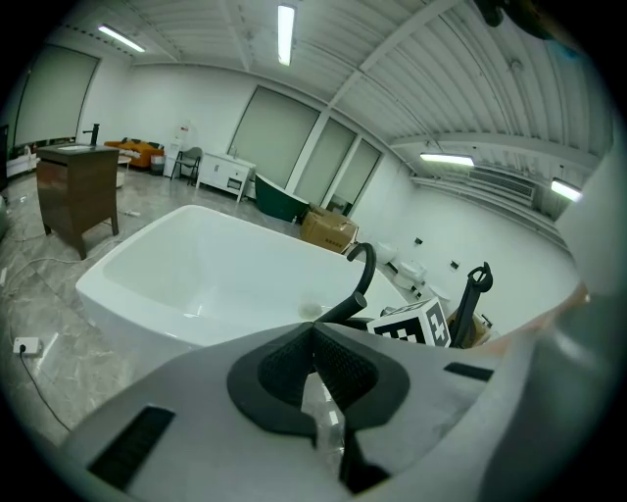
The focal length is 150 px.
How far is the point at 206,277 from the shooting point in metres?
0.811

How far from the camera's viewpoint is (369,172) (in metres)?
3.527

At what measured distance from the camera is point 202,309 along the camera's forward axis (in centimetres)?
71.0

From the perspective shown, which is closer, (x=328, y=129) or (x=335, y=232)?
(x=335, y=232)

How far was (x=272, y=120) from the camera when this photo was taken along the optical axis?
2.630 meters

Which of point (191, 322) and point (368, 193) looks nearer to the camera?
point (191, 322)

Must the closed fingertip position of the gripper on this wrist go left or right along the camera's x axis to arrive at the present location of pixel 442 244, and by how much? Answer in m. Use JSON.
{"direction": "right", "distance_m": 2.993}

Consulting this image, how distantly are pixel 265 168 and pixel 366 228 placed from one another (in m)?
3.138

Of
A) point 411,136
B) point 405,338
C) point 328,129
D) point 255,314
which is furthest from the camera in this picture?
point 328,129

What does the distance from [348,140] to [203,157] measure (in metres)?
3.282

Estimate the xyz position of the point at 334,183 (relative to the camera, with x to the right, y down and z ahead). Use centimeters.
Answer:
(54.4, -169.1, 350.2)

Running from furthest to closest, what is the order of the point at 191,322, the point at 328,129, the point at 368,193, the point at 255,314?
the point at 368,193 → the point at 328,129 → the point at 255,314 → the point at 191,322

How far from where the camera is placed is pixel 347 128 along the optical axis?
296.2cm

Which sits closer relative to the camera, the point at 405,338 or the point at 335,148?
the point at 405,338

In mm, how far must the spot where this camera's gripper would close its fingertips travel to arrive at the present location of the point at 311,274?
935

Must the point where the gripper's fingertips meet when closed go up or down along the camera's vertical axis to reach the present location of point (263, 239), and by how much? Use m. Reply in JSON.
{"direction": "up", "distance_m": 0.123}

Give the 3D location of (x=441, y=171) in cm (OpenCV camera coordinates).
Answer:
(323.3, -201.9, 275.7)

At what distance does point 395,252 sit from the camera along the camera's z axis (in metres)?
3.733

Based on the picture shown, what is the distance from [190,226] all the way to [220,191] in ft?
9.463

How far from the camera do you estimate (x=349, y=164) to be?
3.369 m

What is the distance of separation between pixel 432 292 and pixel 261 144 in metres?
4.562

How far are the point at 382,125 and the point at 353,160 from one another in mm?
1091

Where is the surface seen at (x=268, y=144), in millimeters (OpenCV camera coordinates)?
(-1004, -2442, 2889)

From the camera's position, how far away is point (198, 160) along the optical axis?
240.1cm

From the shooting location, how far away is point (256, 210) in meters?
2.878

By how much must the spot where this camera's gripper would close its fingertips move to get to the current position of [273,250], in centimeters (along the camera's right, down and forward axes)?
(-25.4, -5.7, 80.5)

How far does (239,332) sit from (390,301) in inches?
40.07
